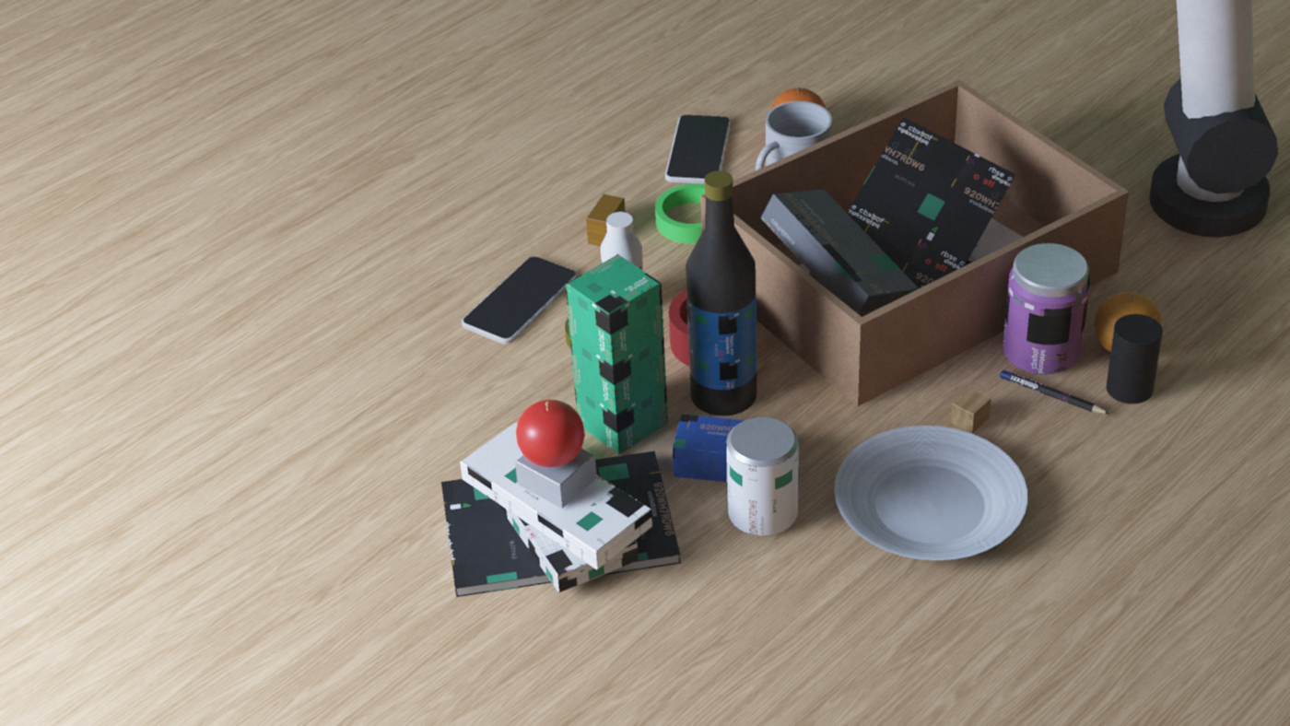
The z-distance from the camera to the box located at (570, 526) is 213 cm.
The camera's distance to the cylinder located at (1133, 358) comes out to 229 cm.
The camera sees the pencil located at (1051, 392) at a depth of 235 cm.
